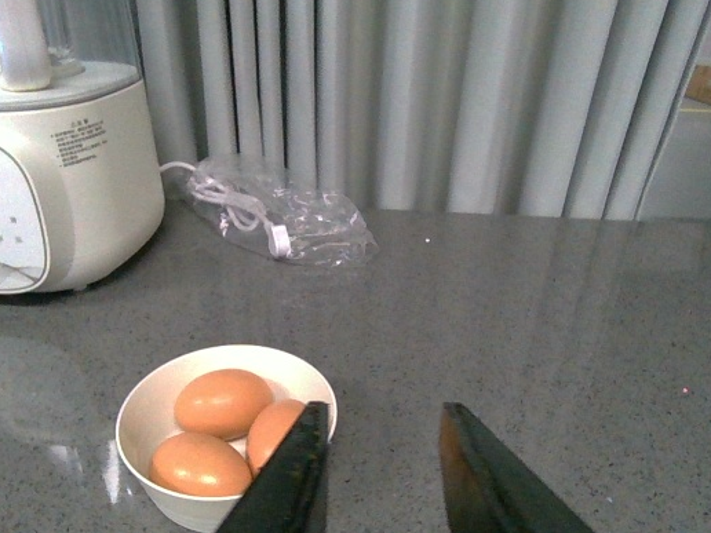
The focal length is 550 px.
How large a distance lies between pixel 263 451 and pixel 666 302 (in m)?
0.419

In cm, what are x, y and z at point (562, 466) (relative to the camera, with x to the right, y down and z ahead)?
(12.6, 12.2, 33.2)

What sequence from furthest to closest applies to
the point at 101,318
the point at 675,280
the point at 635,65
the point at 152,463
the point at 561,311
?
the point at 635,65
the point at 675,280
the point at 561,311
the point at 101,318
the point at 152,463

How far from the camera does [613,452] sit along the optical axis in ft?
1.129

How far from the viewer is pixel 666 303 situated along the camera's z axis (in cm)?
51.9

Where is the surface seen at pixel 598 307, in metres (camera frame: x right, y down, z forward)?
(0.220, 0.038, 0.506)

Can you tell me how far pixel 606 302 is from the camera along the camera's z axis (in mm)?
517

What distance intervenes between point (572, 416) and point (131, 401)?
28.3 cm

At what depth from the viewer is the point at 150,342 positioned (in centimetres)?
42.4

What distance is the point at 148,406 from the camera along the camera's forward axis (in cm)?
30.8

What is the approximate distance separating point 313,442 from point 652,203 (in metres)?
0.780

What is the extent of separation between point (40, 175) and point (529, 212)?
564 mm

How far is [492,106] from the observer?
0.639 metres

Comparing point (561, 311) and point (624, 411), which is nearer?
point (624, 411)

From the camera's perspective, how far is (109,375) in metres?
0.388

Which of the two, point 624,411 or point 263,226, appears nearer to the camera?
point 624,411

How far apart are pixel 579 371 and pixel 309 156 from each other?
405 mm

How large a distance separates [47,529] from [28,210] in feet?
0.772

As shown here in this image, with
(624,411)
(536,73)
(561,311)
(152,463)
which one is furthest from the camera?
(536,73)

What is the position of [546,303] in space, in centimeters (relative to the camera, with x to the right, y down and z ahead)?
(17.4, 3.5, 50.9)

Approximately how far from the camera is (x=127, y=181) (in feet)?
1.569

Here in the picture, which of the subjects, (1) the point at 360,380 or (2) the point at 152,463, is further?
(1) the point at 360,380

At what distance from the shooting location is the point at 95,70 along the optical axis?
498 millimetres
